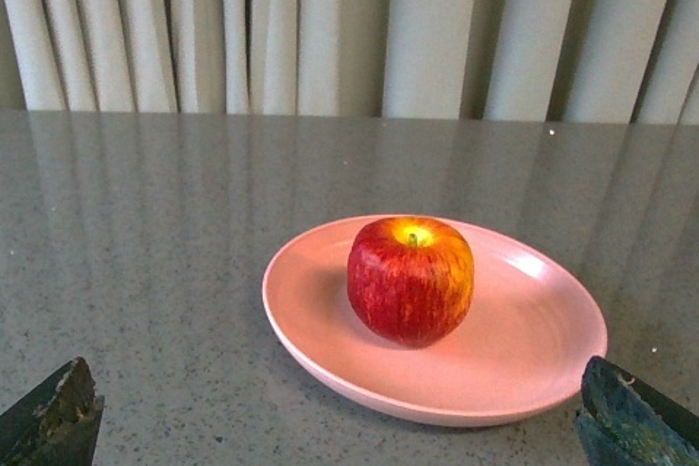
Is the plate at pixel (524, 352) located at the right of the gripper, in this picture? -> Yes.
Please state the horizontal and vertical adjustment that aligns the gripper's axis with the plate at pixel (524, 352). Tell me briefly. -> Move the gripper 13.3 cm right and 14.9 cm down.
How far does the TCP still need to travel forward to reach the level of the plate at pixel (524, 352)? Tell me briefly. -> That'd be 17.7 cm.
